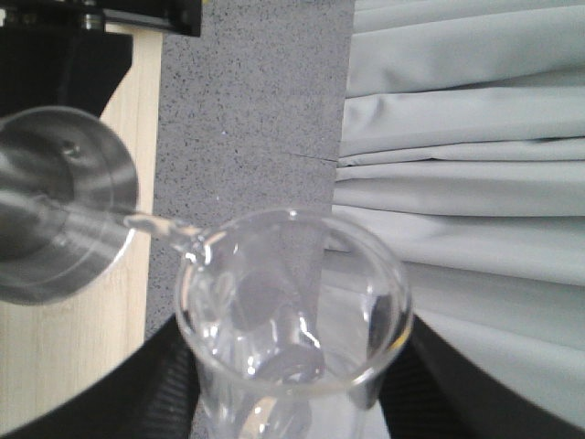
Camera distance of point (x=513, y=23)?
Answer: Around 47.1 centimetres.
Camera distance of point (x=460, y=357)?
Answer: Its depth is about 8.6 centimetres.
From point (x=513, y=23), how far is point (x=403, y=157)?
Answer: I get 17.7 centimetres.
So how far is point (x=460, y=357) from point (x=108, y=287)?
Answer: Around 26.3 centimetres, point to point.
